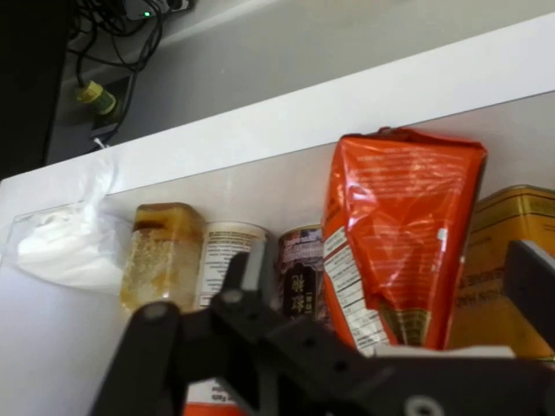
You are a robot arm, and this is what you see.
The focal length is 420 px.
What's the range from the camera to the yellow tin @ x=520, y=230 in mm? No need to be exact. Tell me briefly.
230 mm from the camera.
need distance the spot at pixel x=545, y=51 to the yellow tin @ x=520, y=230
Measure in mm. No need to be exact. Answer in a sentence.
I get 102 mm.
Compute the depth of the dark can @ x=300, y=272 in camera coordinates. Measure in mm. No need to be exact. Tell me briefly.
Roughly 311 mm from the viewpoint.
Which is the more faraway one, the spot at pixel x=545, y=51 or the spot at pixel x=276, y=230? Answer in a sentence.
The spot at pixel x=276, y=230 is farther.
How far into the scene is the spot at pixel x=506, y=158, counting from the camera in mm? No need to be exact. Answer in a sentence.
It's about 212 mm away.
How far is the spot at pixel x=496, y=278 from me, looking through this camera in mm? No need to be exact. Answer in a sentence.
It's about 237 mm away.
